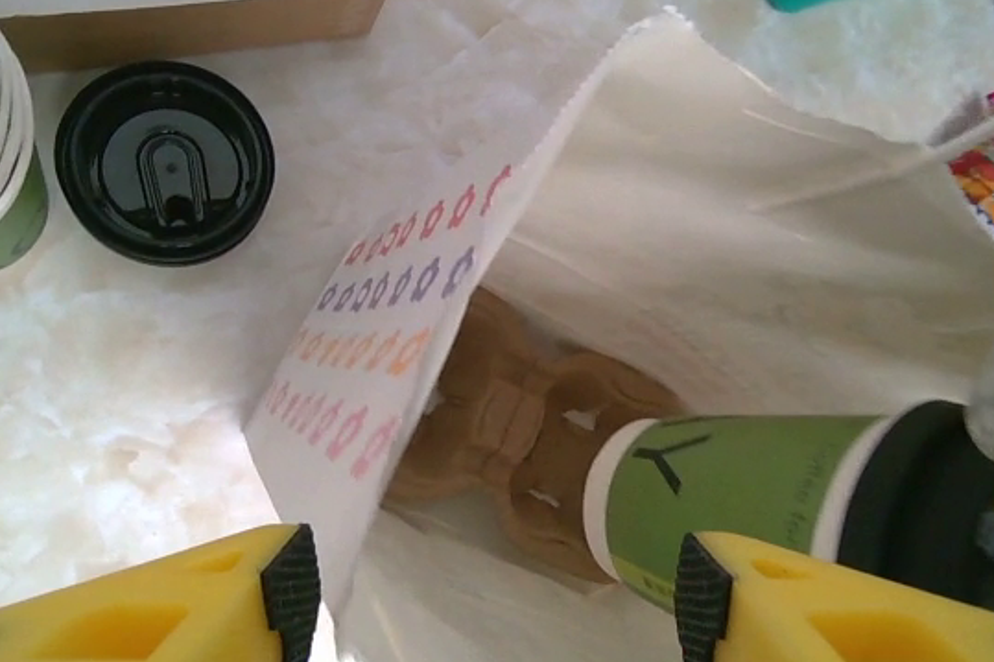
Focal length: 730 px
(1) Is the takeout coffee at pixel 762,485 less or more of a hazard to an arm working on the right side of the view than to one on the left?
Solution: More.
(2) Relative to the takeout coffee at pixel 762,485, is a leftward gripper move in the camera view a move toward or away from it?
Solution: Away from.
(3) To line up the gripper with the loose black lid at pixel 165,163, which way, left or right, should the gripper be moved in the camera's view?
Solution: Left.
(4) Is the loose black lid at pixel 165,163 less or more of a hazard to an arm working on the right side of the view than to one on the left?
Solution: Less.
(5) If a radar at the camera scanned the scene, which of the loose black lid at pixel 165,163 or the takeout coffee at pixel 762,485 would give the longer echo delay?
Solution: The loose black lid.
